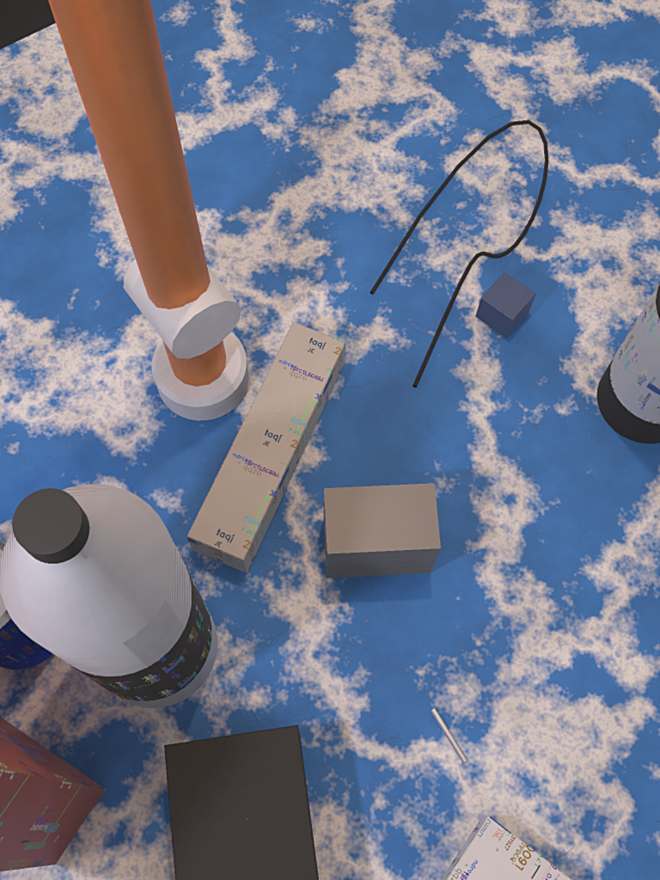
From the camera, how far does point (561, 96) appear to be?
90.4 centimetres

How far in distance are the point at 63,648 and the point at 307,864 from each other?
230 millimetres

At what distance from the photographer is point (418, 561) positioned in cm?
70.5

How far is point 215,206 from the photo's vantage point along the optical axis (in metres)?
0.857

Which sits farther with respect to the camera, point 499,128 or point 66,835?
point 499,128

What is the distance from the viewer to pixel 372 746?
27.30 inches

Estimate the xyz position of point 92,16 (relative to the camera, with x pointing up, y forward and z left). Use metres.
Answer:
(0.176, 0.411, 0.099)

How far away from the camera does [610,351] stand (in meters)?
0.809

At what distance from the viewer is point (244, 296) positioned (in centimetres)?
82.4

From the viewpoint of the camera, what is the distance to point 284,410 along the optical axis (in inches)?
29.35

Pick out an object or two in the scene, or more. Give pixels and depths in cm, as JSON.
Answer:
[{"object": "block", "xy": [381, 530], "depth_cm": 67.9}]

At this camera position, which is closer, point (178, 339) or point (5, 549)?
point (5, 549)

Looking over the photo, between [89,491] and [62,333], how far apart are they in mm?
349

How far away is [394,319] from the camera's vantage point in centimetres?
81.8

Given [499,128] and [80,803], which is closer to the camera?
[80,803]

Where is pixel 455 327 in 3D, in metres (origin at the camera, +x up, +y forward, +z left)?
(0.092, 0.816, -0.104)

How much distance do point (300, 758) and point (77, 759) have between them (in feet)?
0.557

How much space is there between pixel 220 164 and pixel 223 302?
27.3cm
